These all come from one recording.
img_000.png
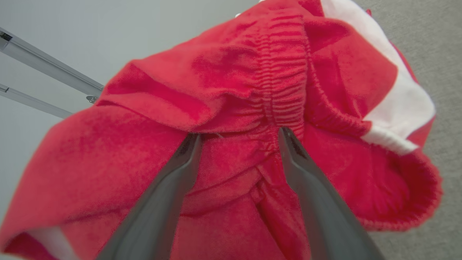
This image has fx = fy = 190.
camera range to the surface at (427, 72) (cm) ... 11.2
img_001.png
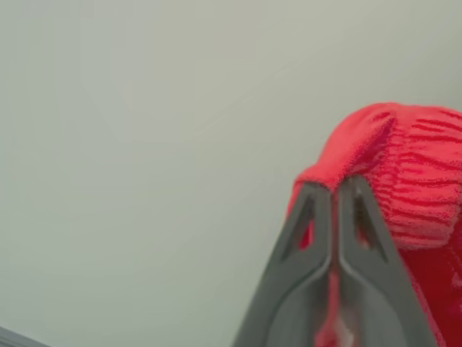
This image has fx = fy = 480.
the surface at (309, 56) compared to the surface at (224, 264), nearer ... surface at (309, 56)
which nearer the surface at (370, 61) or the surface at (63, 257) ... surface at (370, 61)
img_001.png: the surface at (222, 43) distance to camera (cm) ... 52.1
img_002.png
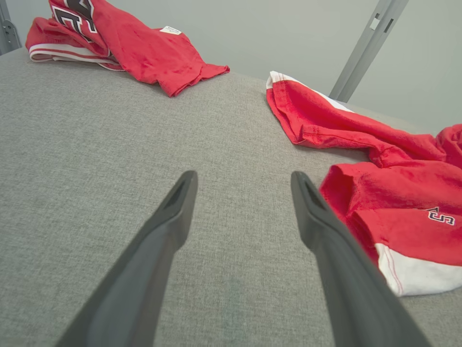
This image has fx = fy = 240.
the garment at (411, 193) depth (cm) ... 21.0
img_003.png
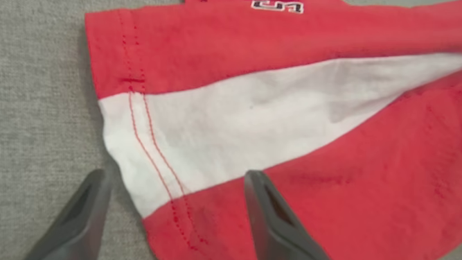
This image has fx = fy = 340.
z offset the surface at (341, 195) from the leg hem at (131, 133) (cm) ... 3.8
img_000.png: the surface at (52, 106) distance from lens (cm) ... 54.5
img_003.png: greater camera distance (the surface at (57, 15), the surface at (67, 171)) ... surface at (57, 15)
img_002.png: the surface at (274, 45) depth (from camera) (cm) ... 63.7
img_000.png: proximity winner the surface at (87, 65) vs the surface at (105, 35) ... surface at (105, 35)
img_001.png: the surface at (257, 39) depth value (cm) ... 52.0
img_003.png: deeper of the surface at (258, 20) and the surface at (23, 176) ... surface at (258, 20)
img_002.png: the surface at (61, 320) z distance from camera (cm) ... 12.6
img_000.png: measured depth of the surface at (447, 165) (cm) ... 9.1
